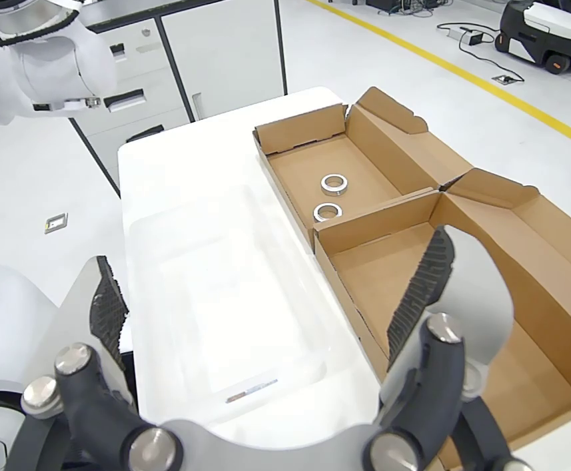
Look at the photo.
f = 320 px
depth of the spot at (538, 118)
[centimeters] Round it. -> 181 cm
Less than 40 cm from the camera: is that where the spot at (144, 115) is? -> no
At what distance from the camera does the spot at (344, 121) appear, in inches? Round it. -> 29 in
